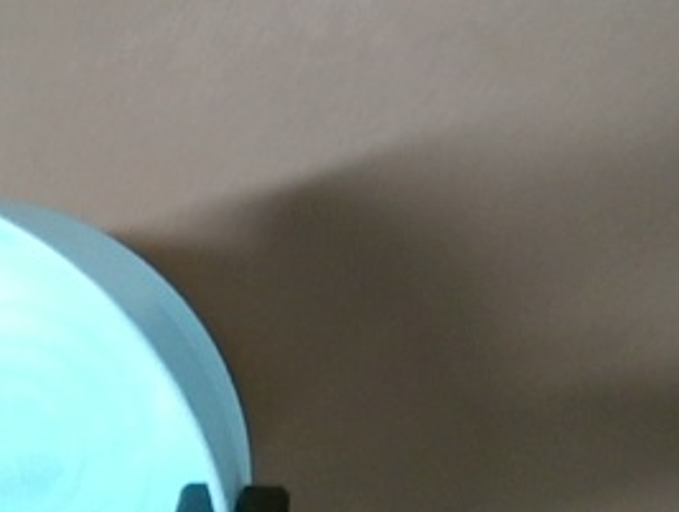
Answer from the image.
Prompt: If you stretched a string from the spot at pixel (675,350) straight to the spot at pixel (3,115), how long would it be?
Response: 20.6 centimetres

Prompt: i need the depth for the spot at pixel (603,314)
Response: 25.7 centimetres

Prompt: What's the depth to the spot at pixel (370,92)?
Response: 26.3 centimetres

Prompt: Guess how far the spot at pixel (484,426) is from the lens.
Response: 27.3 centimetres

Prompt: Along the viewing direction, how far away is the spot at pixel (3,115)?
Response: 30.0 centimetres

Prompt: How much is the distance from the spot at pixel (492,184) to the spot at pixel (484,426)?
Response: 6.6 centimetres

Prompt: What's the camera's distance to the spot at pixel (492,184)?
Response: 25.9 centimetres

